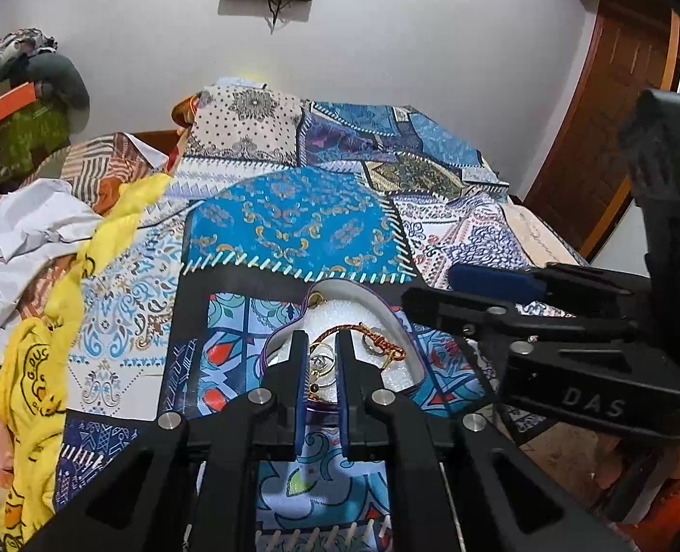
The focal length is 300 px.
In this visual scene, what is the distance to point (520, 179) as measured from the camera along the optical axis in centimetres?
195.2

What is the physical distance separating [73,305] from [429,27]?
171.5cm

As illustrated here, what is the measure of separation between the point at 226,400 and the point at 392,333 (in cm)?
11.8

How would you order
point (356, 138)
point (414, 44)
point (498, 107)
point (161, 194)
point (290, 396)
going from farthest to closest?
1. point (498, 107)
2. point (414, 44)
3. point (356, 138)
4. point (161, 194)
5. point (290, 396)

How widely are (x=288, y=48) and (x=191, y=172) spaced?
3.465ft

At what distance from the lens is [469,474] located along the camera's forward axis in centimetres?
5.4

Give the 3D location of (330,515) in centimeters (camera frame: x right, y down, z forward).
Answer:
(-0.3, 12.9, 12.0)

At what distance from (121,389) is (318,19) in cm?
148.8

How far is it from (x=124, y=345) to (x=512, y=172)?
241.9cm

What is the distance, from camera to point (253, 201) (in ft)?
0.928

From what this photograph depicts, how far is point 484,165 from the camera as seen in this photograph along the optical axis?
29.15 inches

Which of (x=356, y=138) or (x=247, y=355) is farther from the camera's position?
(x=356, y=138)

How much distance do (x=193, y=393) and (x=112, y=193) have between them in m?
0.726

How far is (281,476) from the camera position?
13.2 cm

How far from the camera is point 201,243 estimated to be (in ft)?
0.768

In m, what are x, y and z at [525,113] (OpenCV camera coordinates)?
(1.295, -1.094, 1.504)

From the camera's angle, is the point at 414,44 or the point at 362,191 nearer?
the point at 362,191

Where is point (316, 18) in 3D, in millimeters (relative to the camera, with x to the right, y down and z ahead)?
(-89, -1170, 959)

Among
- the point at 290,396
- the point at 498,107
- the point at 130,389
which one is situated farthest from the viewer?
the point at 498,107

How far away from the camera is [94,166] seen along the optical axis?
595 mm

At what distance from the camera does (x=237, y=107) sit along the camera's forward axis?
49.2 centimetres

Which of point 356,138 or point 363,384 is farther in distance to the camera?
point 356,138

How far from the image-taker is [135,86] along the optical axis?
940mm
